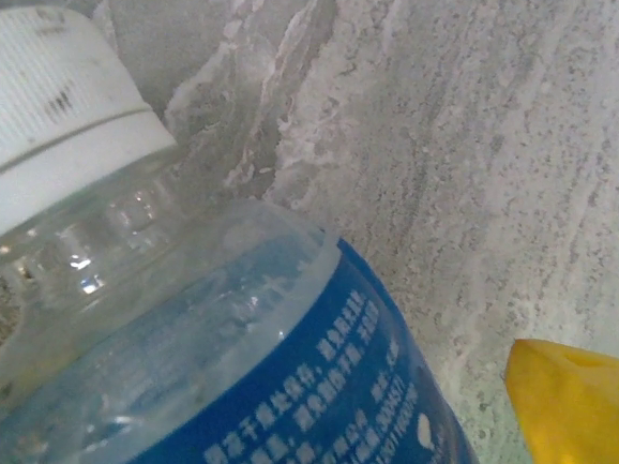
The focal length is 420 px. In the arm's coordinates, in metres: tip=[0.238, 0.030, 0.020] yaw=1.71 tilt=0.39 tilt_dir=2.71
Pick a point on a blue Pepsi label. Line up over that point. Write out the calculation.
Blue Pepsi label: at (285, 407)
Going straight down, the gripper lands at: (287, 348)
Offset right in the image ≈ -0.009 m
Offset up in the image ≈ 0.015 m (measured parallel to the ground, though from here the point appears below the landing spot)
Image right, in the arm's axes = (cos(yaw), sin(yaw)) = (cos(1.71), sin(1.71)) = (-0.139, 0.990)
Image up, in the arm's axes = (-sin(yaw), cos(yaw)) = (-0.990, -0.139)
Move = offset right × image right + offset up × image up = -0.009 × (-0.139, 0.990) + 0.015 × (-0.990, -0.139) = (-0.014, -0.011) m
New position = tip + move = (0.238, 0.030) + (-0.014, -0.011) = (0.224, 0.019) m
Distance to move = √((-0.014)² + (-0.011)²) = 0.018 m
Lined up already (within 0.02 m)? 0.018 < 0.02, so yes
